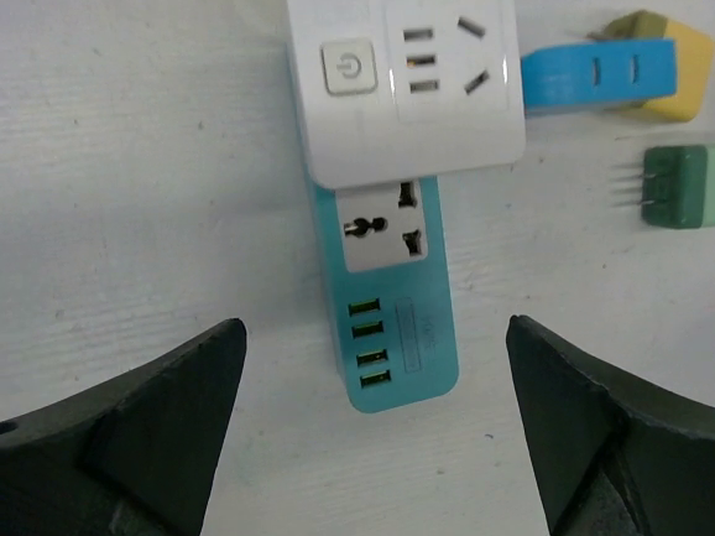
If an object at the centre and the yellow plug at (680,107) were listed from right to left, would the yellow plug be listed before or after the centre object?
before
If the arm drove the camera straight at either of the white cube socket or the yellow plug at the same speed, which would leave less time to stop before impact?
the white cube socket
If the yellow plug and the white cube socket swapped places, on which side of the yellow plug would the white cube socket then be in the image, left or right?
right
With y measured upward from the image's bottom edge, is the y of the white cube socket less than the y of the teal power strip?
no
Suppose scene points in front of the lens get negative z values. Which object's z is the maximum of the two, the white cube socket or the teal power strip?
the white cube socket
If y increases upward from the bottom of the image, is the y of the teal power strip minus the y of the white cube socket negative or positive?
negative
